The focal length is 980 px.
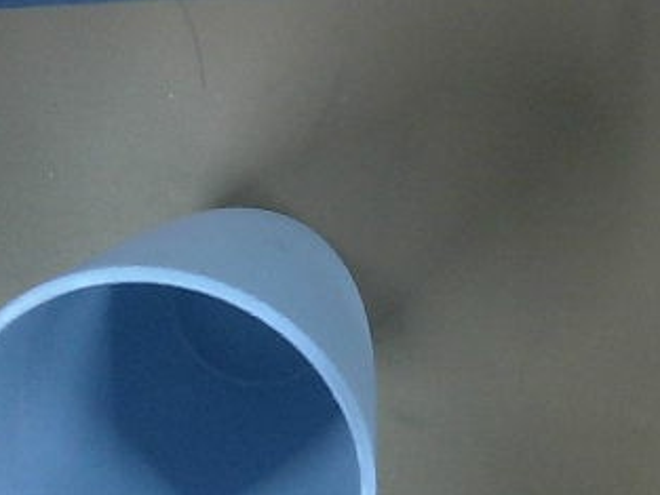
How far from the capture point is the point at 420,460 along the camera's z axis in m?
0.28

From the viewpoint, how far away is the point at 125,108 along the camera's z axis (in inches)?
10.31

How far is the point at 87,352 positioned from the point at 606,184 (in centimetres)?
13.7

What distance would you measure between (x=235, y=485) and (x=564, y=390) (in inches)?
3.73

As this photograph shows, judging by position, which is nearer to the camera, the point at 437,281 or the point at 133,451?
the point at 133,451

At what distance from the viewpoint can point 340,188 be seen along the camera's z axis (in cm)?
26.1

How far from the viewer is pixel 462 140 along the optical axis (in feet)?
0.83

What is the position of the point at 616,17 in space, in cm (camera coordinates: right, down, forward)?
(7.2, -5.7, 24.3)

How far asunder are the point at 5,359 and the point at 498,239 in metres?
0.13

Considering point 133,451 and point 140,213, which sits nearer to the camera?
point 133,451

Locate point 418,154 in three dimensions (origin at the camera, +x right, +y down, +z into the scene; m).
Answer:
(0.023, -0.024, 0.256)

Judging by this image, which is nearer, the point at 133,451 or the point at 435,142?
the point at 133,451

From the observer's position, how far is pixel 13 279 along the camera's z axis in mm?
277

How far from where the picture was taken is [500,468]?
27.5 cm

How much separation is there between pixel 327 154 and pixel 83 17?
0.07 m

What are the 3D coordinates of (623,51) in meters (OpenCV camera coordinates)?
(0.074, -0.049, 0.245)

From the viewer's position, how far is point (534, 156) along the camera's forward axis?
0.831 feet

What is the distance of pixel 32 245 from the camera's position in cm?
27.4

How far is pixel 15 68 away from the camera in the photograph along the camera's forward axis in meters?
0.26

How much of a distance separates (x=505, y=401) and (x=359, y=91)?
0.309 feet

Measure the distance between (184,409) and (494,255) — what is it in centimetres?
9.2
